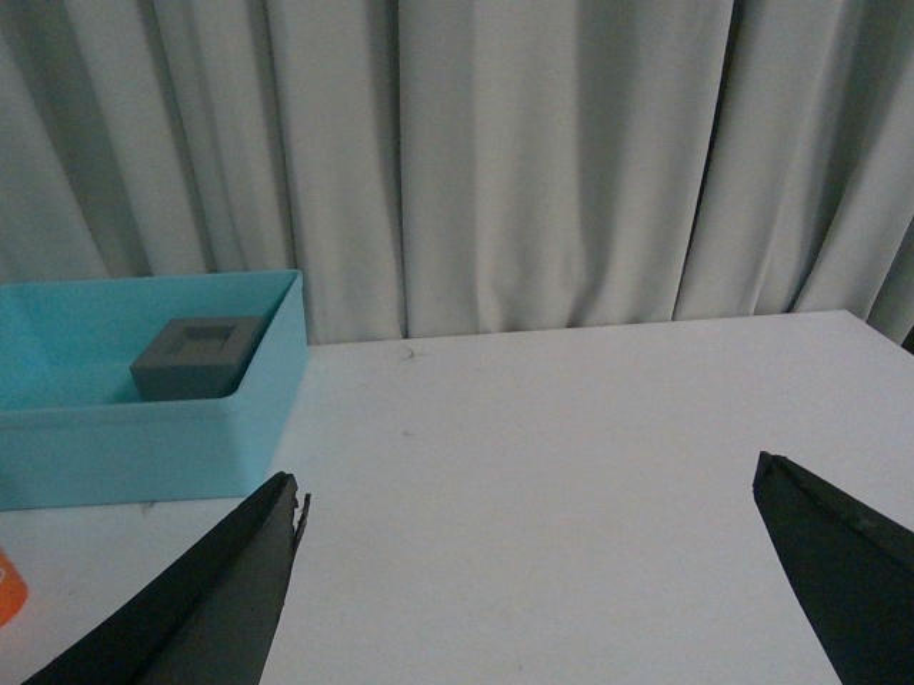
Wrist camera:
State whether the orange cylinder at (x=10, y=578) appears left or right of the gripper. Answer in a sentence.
The lateral correction needed for the orange cylinder at (x=10, y=578) is to the left.
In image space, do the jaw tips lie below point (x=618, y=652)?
No.
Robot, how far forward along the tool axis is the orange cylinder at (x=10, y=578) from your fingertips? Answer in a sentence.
The forward distance from the fingertips along the approach axis to the orange cylinder at (x=10, y=578) is 6.6 inches.
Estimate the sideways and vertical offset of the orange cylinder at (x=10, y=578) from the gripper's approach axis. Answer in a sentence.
The sideways and vertical offset from the gripper's axis to the orange cylinder at (x=10, y=578) is 11.8 inches to the left and 9.6 inches down.
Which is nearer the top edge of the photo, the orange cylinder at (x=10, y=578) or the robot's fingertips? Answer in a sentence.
The robot's fingertips are nearer the top of the photo than the orange cylinder at (x=10, y=578).
